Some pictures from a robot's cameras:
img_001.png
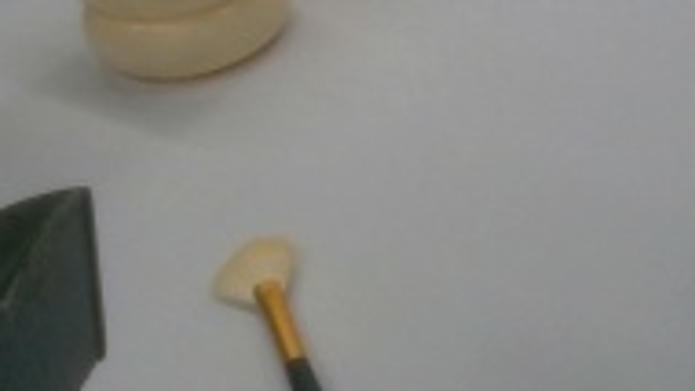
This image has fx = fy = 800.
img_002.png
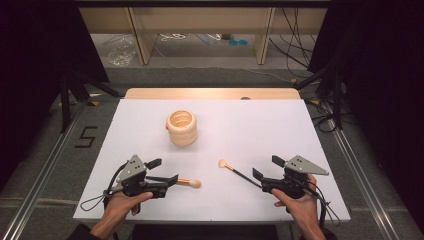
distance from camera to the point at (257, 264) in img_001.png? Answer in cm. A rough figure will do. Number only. 26
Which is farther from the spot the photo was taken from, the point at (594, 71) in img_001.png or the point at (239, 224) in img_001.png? point at (594, 71) in img_001.png
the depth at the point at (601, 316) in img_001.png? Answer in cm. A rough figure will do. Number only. 23
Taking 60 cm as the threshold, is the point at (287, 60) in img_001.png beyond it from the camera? No.
